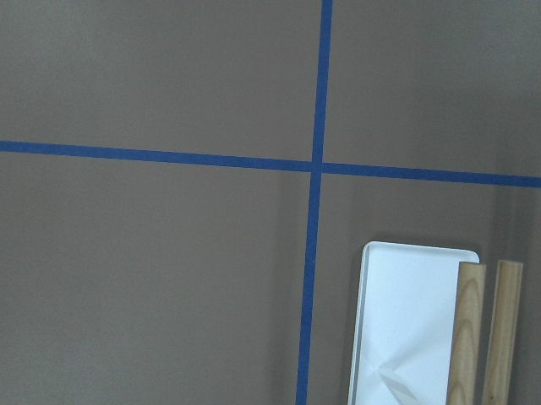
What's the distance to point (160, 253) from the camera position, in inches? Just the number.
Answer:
14.5
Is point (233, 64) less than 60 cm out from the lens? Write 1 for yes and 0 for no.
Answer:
1
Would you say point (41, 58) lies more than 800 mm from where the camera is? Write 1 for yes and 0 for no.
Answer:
0
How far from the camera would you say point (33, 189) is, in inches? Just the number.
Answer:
14.5
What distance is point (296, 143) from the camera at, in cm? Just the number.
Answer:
36.9
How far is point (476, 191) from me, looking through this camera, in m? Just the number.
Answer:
0.368
